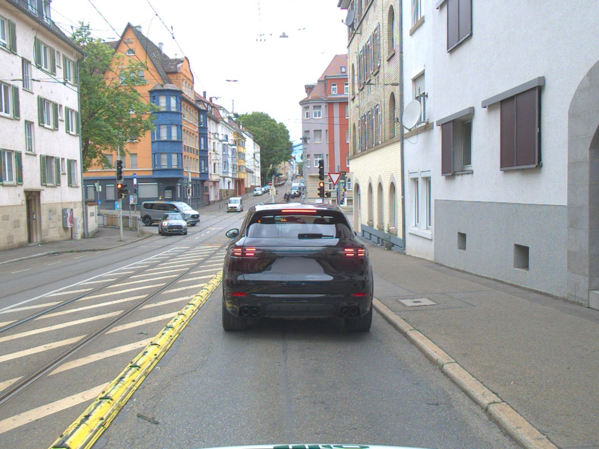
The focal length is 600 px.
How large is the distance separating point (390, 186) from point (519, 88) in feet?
42.8

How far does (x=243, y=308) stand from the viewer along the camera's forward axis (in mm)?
7300

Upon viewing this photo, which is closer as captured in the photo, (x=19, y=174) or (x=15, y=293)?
(x=15, y=293)

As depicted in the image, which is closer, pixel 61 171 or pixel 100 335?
pixel 100 335

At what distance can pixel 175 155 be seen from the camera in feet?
244

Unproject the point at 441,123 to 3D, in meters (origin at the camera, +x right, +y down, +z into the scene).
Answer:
(3.58, -2.44, 15.28)

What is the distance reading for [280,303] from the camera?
23.3 ft

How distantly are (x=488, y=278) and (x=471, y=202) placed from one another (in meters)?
1.86

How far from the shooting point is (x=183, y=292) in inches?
478

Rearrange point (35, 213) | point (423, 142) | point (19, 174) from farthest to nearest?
point (35, 213) → point (19, 174) → point (423, 142)

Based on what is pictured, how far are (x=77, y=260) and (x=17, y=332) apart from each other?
1537cm

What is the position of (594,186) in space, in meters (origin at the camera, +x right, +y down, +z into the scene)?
(4.09, -0.50, 8.45)

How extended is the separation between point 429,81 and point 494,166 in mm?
5986

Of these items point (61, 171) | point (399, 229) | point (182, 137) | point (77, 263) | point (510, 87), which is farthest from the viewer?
point (182, 137)

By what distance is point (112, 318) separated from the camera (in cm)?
913

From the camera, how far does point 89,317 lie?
9311 mm

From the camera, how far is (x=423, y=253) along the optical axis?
1866cm

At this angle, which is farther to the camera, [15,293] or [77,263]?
[77,263]

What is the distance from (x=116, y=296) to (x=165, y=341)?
5196 mm

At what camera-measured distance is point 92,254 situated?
86.0 ft

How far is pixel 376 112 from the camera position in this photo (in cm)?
2663

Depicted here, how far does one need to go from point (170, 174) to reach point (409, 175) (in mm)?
57147

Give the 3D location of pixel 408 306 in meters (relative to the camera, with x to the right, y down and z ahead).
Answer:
(1.74, 1.25, 9.66)
